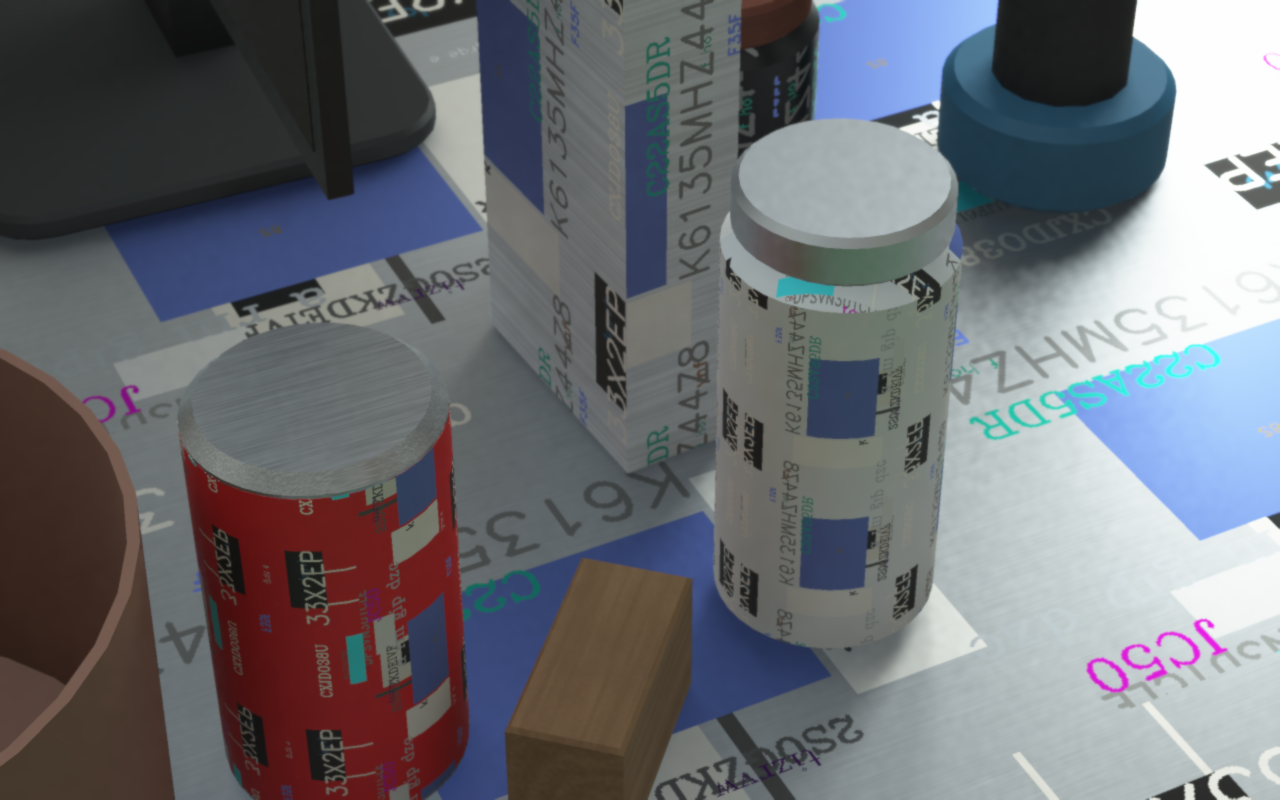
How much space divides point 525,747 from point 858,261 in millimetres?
148

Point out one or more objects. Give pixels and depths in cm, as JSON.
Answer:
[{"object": "can", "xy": [329, 563], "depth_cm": 63.3}, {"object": "block", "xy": [603, 688], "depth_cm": 67.7}]

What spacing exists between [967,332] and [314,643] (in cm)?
29.4

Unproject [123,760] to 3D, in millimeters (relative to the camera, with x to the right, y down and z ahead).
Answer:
(-119, 83, 607)

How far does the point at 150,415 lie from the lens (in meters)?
0.829

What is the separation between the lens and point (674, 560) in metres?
0.776

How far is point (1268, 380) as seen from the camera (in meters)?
0.841

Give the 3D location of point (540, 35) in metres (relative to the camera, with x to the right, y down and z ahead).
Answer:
(-0.028, -0.104, 0.756)

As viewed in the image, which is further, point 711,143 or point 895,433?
point 711,143

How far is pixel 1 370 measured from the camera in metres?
0.668

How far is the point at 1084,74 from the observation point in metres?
0.894

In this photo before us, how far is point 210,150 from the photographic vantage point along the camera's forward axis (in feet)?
3.044

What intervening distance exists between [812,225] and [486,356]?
0.215 meters

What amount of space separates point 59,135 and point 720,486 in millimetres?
327

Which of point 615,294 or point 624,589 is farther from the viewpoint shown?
point 615,294

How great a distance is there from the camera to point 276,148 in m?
0.928

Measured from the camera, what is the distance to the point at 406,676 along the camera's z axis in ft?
2.188
